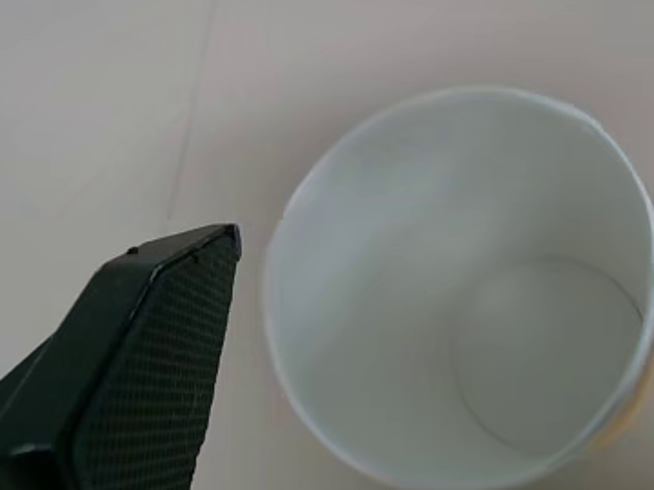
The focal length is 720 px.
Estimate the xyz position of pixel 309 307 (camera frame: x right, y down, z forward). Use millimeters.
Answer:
(-3, 13, 152)

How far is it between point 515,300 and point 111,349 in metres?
0.156

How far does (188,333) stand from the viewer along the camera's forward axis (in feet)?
0.280

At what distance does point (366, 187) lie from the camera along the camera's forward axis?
6.03 inches

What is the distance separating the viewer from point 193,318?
0.087 metres

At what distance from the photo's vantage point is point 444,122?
0.145 metres

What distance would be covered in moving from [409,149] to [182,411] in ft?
0.277

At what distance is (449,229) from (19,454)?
132 millimetres

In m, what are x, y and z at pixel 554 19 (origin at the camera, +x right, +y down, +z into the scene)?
(0.075, -0.075, 0.226)

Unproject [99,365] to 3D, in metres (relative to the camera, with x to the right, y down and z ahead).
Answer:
(-0.020, 0.011, 0.066)

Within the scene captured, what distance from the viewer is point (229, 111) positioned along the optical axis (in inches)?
11.12

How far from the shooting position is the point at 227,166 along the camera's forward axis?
0.903 ft

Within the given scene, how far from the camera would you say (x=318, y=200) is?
0.148 metres

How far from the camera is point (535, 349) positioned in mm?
197

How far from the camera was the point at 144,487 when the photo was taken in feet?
0.241

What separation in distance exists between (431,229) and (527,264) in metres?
0.046

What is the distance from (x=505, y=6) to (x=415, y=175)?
0.112 m
